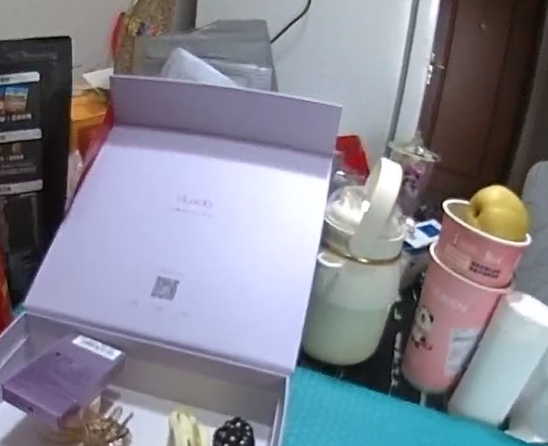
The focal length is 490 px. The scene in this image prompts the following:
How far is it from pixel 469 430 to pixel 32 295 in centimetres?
39.8

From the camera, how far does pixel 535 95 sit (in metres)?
3.262

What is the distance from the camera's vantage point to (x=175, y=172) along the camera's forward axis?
44.9 centimetres

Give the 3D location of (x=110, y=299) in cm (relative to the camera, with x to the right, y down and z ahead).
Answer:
(-12.8, 5.9, 36.7)

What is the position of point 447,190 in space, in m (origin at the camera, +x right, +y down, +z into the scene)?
(1.414, -0.308, 3.848)

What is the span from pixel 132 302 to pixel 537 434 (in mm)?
383

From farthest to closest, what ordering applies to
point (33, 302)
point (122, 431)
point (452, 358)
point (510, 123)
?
point (510, 123), point (452, 358), point (33, 302), point (122, 431)

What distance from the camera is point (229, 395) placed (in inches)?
14.11

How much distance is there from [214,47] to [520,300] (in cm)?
47.0

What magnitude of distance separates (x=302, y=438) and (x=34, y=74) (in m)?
0.390

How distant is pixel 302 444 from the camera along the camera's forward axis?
0.353 metres

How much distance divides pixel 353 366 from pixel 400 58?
726mm

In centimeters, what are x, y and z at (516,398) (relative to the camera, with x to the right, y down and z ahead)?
(23.5, 14.8, 40.3)

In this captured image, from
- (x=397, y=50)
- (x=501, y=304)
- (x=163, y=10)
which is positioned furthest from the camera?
(x=397, y=50)

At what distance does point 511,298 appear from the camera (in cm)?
39.6

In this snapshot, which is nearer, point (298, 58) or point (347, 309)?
point (347, 309)

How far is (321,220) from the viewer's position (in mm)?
427

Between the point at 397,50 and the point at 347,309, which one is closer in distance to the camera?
the point at 347,309

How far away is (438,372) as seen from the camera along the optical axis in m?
0.442

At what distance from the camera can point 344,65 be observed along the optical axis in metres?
0.999

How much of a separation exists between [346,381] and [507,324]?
0.508 feet

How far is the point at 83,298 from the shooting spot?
1.200 feet
